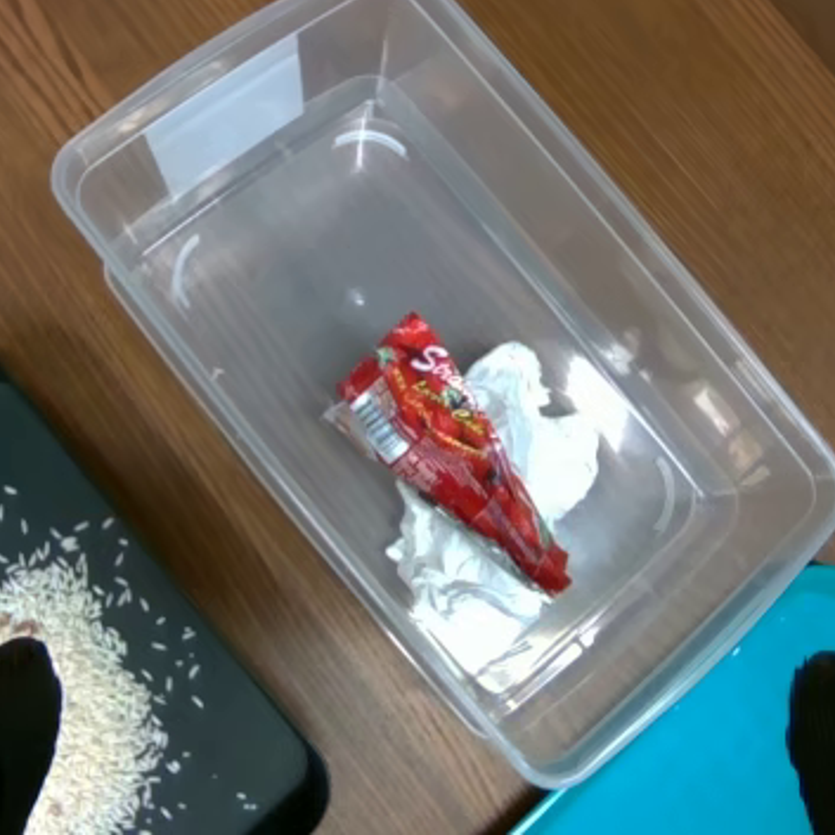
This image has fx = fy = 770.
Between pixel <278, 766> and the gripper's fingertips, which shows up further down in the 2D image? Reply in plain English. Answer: Pixel <278, 766> is further down in the 2D image.
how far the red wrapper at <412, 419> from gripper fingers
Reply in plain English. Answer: Straight-line range from the fingertips to the red wrapper at <412, 419>: 24.4 centimeters.
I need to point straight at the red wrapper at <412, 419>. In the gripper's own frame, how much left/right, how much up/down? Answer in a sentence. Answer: To line the gripper up with the red wrapper at <412, 419> in its own frame, it should move 0.7 centimeters to the left and 7.9 centimeters down.
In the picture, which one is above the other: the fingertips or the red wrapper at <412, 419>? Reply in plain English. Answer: The red wrapper at <412, 419> appears above the fingertips in the picture.
